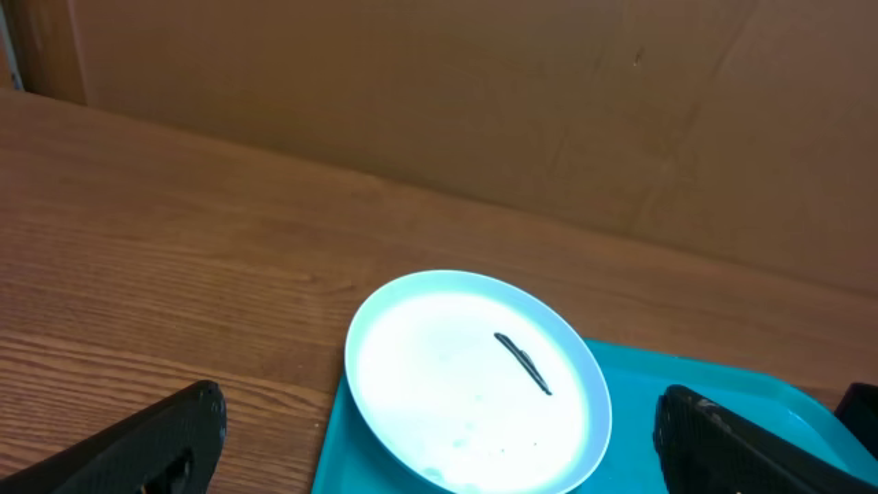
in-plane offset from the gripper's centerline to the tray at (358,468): Left 45 millimeters, down 147 millimeters.
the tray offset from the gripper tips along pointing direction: 98 millimeters.
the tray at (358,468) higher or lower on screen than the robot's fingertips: Lower.
